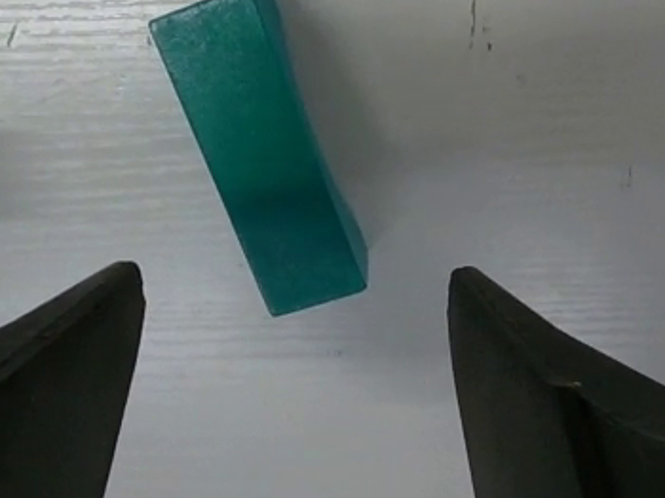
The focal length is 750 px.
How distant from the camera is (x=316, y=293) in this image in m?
0.176

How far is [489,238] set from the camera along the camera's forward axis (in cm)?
19.4

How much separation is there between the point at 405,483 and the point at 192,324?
7.8 cm

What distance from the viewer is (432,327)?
0.671 ft

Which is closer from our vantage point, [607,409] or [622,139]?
[607,409]

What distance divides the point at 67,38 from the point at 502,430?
14.1 centimetres

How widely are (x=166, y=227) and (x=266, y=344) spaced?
0.043 m

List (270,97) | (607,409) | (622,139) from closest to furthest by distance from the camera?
(607,409)
(270,97)
(622,139)

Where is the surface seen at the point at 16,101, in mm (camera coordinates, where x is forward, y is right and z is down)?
(190, -82, -38)

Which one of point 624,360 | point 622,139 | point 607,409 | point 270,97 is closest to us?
point 607,409

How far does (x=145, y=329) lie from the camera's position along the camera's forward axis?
211mm

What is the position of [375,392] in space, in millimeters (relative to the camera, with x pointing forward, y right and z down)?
(213, 12, 40)

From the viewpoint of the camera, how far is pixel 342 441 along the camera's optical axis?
8.66 inches

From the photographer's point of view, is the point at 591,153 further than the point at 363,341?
No

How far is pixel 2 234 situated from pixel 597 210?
159 mm

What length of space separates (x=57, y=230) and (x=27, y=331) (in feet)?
0.340

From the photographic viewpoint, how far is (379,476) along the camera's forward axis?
0.223 meters

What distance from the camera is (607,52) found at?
175 mm

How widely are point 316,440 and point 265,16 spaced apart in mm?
123

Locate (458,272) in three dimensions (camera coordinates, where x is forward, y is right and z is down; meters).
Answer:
(0.143, 0.024, 0.004)

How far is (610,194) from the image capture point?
188mm

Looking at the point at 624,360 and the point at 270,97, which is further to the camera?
the point at 624,360

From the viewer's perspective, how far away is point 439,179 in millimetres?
189
